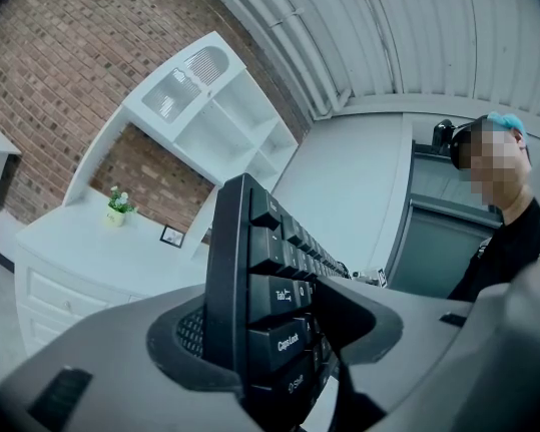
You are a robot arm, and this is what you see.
<question>What's the camera depth reading for the spot at column 171, row 170? I need it in cm. Format: JSON</question>
<answer>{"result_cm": 88.6}</answer>
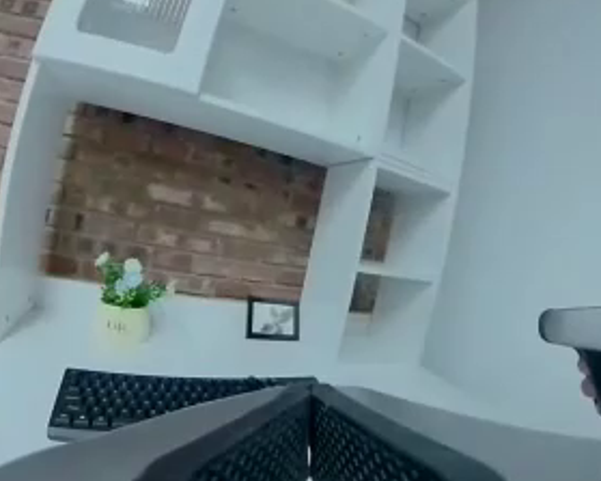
<question>What's the camera depth reading for the spot at column 569, row 326? I need it in cm. Format: JSON</question>
<answer>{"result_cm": 17.0}</answer>
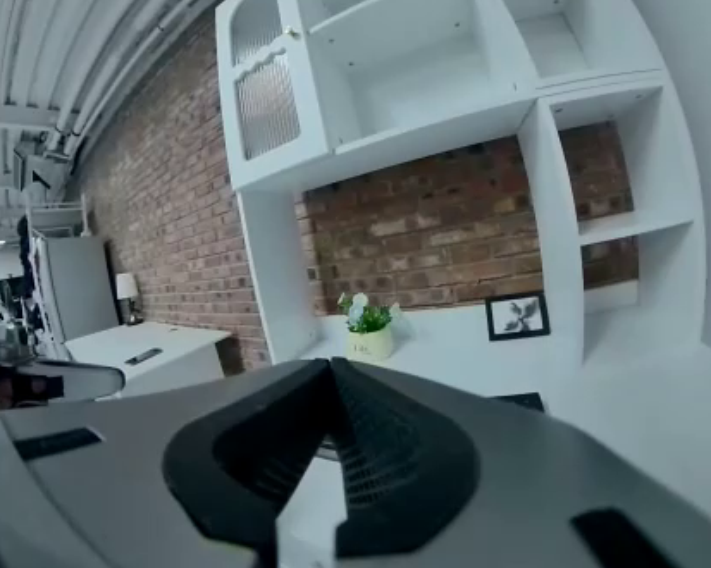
<question>What's the camera depth reading for the spot at column 247, row 102? I need it in cm. Format: JSON</question>
<answer>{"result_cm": 52.9}</answer>
